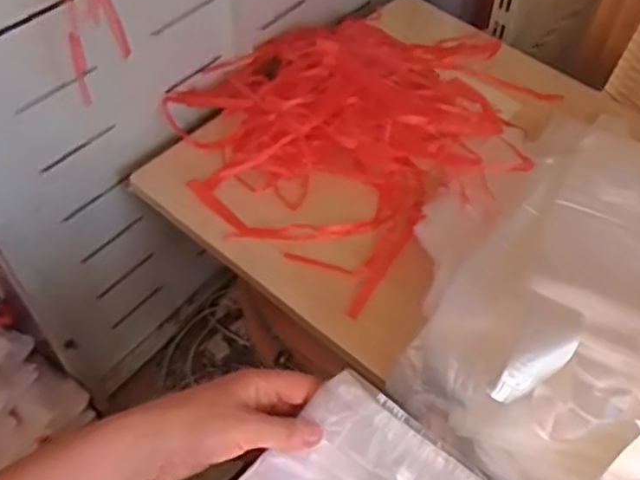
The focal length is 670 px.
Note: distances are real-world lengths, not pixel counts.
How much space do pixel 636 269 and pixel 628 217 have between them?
57mm

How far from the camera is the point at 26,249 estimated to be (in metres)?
0.736

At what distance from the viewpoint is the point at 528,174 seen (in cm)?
67.2

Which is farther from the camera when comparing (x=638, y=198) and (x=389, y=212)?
(x=389, y=212)

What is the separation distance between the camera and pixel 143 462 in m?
0.446

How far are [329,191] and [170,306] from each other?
0.396 m

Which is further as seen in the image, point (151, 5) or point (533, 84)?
point (533, 84)

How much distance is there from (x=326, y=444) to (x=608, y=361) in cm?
22.0

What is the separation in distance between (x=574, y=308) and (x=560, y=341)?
3.9 centimetres

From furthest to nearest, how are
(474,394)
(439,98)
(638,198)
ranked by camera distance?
(439,98) > (638,198) > (474,394)

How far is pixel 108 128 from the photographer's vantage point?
73.1cm

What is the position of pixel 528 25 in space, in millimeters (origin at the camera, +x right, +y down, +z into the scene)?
(326, -335, 1004)

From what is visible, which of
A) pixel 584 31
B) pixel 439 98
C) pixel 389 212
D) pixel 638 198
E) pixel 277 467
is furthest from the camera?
pixel 584 31

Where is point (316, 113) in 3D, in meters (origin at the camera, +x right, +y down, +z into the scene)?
(-0.002, -0.138, 0.729)

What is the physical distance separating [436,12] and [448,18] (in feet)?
0.095

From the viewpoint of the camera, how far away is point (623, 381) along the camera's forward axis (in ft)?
1.624

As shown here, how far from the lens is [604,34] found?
862mm

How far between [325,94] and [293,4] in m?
0.192

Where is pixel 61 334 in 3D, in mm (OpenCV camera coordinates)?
(-311, 112, 868)

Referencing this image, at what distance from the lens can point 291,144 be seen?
724 mm

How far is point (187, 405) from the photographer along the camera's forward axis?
0.461 metres

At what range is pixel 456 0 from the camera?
105.4 cm

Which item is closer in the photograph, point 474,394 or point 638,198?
point 474,394
